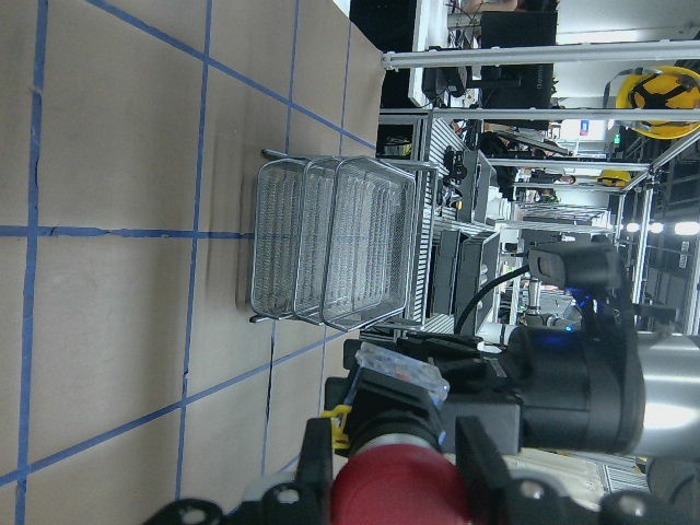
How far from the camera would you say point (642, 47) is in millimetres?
1084

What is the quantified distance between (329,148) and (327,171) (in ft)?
1.013

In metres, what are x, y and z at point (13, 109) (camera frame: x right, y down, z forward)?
(-0.304, -0.138, 0.452)

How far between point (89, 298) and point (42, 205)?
113 mm

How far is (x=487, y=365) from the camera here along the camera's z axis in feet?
1.041

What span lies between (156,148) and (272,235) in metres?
0.259

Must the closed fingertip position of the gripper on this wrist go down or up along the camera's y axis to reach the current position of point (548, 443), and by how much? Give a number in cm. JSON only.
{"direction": "down", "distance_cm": 3.8}

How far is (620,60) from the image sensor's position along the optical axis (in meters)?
1.127

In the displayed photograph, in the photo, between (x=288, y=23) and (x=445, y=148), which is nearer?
(x=288, y=23)

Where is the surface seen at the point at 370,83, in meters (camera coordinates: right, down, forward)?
(0.042, -0.445, 1.248)

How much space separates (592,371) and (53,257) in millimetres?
492

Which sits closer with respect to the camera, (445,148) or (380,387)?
(380,387)

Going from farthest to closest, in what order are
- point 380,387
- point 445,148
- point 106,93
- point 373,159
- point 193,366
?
1. point 445,148
2. point 373,159
3. point 193,366
4. point 106,93
5. point 380,387

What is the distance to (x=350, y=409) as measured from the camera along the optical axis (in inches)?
6.48

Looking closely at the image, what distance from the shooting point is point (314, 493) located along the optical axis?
4.29 inches

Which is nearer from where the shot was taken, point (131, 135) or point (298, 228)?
point (131, 135)

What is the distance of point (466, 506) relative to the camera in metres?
0.106

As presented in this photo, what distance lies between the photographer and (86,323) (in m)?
0.553

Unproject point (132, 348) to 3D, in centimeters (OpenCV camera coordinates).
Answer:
(-26.9, 10.2, 61.9)

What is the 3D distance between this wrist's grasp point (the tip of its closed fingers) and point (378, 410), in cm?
1.2

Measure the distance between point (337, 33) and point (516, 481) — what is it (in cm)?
107.4

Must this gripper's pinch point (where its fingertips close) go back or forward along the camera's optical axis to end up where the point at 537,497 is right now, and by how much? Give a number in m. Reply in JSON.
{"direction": "back", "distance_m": 0.055}

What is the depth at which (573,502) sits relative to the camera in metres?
0.106

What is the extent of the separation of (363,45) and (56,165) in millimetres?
862

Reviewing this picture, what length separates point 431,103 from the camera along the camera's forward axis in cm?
204.1

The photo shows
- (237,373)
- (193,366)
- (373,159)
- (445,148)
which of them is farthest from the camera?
(445,148)

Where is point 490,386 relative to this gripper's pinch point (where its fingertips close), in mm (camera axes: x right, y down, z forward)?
(68, 14, 135)
